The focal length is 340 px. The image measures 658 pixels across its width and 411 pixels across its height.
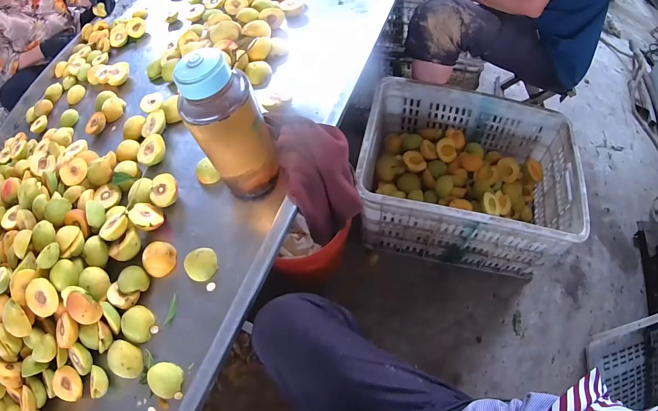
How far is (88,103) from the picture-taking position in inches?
30.05

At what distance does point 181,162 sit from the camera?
595 millimetres

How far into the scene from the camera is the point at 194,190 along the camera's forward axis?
561mm

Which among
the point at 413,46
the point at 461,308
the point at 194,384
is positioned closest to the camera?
the point at 194,384

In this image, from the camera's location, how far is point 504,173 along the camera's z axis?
83.6 centimetres

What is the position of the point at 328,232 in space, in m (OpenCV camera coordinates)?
(-0.001, 0.043, 0.551)

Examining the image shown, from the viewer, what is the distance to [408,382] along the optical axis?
361 mm

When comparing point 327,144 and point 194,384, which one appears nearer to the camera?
point 194,384

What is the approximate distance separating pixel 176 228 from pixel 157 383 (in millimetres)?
258

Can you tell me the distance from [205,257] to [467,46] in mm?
707

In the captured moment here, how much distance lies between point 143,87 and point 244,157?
495mm

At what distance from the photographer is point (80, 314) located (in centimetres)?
38.4

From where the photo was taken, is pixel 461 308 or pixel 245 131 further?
pixel 461 308

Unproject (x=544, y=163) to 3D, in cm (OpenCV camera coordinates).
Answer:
(63.8, -12.1, 85.9)

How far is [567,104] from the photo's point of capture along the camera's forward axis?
3.713 feet

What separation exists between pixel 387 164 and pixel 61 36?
1295mm

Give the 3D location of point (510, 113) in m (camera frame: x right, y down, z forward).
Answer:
(0.476, -0.235, 0.780)

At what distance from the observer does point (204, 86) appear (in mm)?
344

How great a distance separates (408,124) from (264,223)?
582 millimetres

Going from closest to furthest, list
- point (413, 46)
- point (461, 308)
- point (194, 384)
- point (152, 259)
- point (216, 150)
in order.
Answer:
1. point (194, 384)
2. point (216, 150)
3. point (152, 259)
4. point (413, 46)
5. point (461, 308)

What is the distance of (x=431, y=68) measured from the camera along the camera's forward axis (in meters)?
0.748

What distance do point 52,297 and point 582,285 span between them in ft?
4.085

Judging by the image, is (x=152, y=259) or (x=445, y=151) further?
(x=445, y=151)
